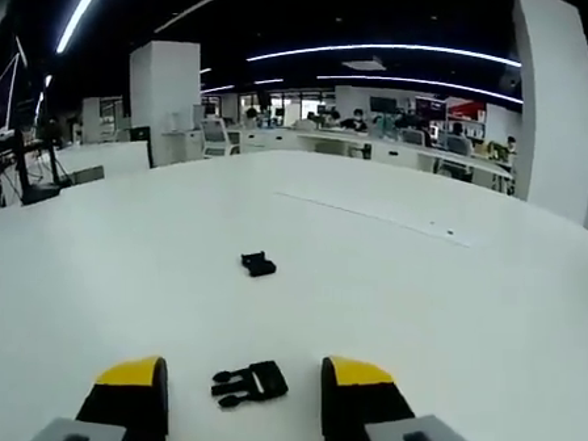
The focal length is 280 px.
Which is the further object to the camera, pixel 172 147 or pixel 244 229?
pixel 172 147

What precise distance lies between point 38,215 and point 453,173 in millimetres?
4971

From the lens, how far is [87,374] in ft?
0.312

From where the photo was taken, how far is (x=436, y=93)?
4738 mm

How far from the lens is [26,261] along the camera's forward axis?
18.4 centimetres

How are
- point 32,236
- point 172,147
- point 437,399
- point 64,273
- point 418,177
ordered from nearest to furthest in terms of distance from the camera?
point 437,399 < point 64,273 < point 32,236 < point 418,177 < point 172,147

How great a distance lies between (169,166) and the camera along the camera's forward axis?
0.699 meters

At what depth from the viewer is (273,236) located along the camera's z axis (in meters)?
0.275

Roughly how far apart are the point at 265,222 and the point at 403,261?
0.155m

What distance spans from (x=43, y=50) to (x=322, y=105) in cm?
536.8

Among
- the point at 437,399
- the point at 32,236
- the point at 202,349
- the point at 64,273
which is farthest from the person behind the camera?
the point at 32,236

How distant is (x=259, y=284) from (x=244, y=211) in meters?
0.163

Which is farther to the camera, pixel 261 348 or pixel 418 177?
pixel 418 177

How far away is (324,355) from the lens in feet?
0.439

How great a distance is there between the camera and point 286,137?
2787 mm

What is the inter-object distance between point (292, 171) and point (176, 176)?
256mm

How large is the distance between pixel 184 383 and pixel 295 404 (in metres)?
0.053

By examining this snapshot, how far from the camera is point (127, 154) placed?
5.995ft

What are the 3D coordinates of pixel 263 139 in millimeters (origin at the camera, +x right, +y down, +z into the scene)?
(-316, -887, 2936)

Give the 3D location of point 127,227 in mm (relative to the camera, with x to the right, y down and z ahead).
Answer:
(-190, 6, 279)

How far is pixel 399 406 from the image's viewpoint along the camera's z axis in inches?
2.61

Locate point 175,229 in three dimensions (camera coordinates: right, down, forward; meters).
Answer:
(-0.129, 0.008, 0.283)

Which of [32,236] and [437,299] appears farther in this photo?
[32,236]
